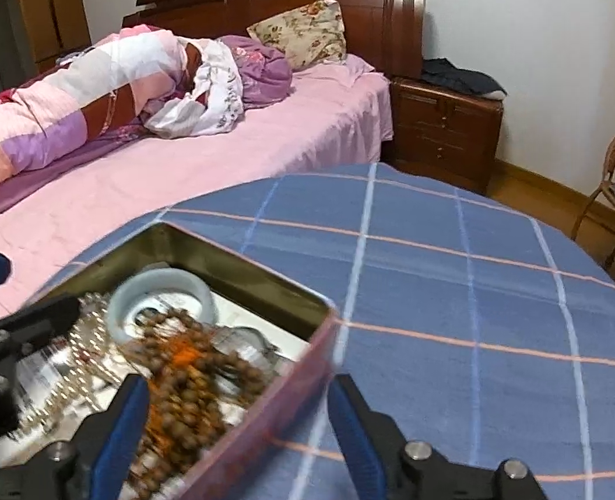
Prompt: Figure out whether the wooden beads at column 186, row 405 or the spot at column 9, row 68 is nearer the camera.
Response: the wooden beads at column 186, row 405

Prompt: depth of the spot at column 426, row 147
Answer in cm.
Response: roughly 157.7 centimeters

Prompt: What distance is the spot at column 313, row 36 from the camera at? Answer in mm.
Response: roughly 1448 millimeters

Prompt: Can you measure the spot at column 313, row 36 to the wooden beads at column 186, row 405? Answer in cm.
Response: roughly 167.9 centimeters

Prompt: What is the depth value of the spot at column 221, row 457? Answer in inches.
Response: roughly 4.6 inches

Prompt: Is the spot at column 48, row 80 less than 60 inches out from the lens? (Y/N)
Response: Y

